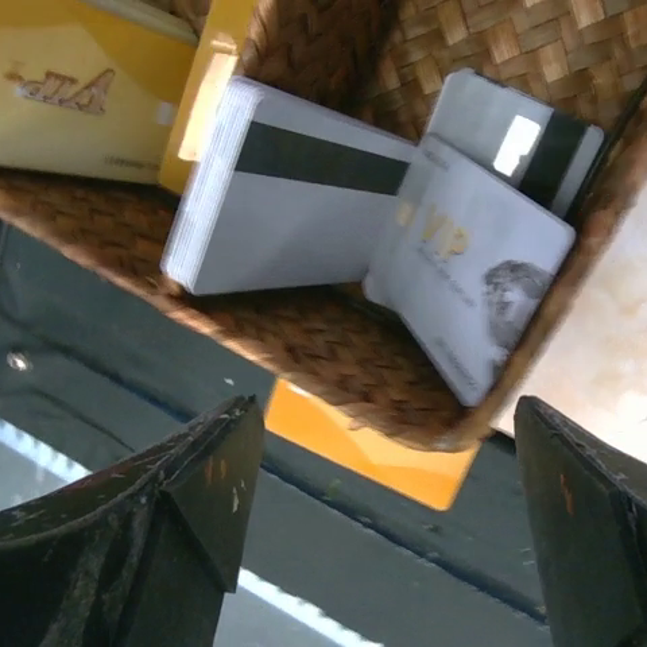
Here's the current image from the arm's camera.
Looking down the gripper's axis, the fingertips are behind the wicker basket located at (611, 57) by 4.2 in.
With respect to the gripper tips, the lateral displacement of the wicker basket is 2.9 in to the right.
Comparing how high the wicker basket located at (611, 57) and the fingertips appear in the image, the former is higher.
